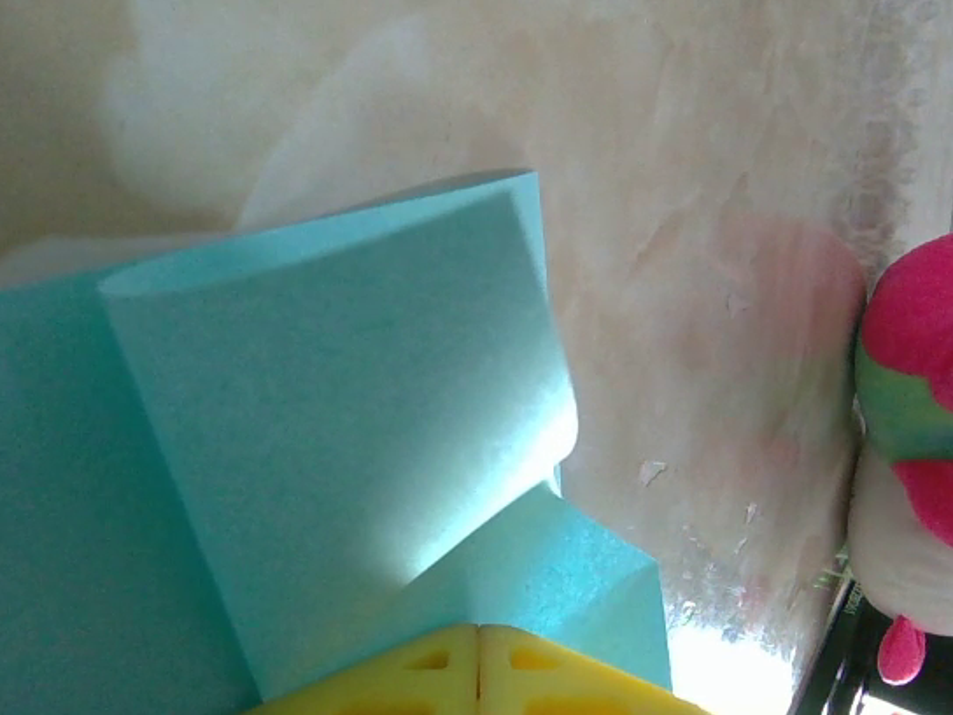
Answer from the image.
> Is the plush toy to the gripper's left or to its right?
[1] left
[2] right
[2]
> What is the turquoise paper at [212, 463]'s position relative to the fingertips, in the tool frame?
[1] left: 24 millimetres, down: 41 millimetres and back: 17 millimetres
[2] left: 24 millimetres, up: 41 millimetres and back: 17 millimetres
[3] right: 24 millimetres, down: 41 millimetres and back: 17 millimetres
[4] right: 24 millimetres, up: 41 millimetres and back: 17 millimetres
[2]
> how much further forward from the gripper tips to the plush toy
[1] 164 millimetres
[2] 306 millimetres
[1]
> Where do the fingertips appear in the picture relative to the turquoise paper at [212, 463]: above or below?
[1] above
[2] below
[2]
